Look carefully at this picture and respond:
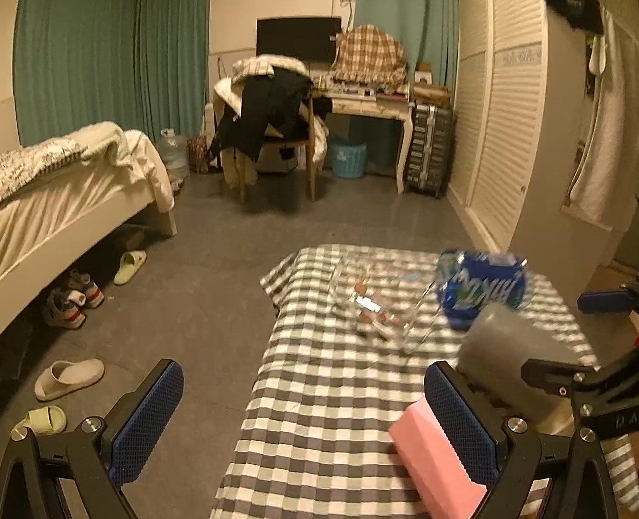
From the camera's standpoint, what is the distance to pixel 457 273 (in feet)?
0.88

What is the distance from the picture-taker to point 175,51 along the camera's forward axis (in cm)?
222.7

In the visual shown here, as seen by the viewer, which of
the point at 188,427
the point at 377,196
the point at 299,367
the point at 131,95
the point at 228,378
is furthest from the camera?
the point at 131,95

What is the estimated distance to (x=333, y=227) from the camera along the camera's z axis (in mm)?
1613

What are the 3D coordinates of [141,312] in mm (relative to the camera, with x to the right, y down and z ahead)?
(-667, 192, 952)

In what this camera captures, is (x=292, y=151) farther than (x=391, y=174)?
No

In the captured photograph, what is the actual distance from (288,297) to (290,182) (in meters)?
2.00

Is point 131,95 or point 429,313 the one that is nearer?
point 429,313

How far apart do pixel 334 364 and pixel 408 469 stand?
11.0 centimetres

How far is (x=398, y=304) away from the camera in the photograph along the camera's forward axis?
307 mm

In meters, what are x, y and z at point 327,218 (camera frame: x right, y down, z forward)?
(0.049, -0.236, 1.701)

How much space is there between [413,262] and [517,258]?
139mm

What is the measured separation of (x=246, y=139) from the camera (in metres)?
1.44

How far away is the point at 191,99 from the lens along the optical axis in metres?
2.50

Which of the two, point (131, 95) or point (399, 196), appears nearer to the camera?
point (399, 196)

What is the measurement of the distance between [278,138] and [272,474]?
66.66 inches

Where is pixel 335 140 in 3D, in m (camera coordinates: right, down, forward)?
(0.139, -1.008, 2.353)

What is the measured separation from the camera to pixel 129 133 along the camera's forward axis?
1020 millimetres

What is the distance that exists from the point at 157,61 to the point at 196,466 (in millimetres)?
3500

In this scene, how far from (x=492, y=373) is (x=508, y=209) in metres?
1.27

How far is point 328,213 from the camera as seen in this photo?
5.818ft

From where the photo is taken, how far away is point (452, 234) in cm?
165.3

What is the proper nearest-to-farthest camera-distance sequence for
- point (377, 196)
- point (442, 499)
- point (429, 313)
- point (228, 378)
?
point (442, 499)
point (429, 313)
point (228, 378)
point (377, 196)
